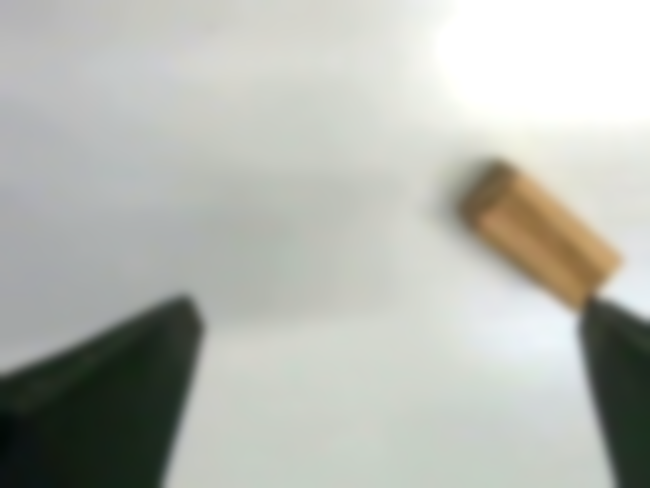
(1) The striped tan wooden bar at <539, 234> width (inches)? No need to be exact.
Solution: 1 in
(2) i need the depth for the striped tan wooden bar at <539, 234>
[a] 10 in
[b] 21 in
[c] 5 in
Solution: a
